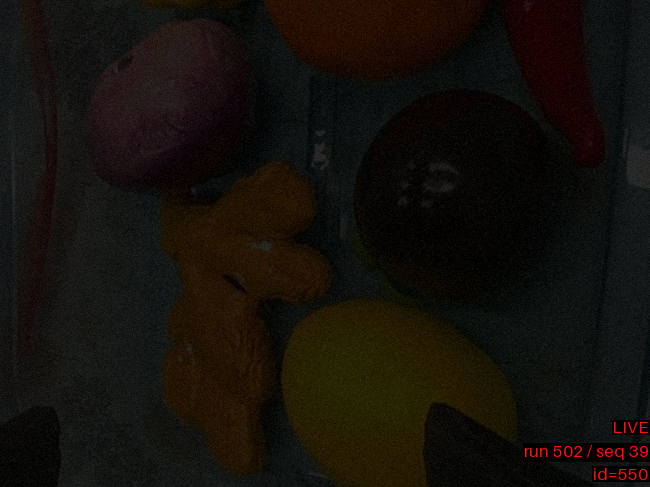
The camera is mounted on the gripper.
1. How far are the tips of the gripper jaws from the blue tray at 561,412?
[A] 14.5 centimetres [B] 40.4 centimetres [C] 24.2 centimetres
[A]
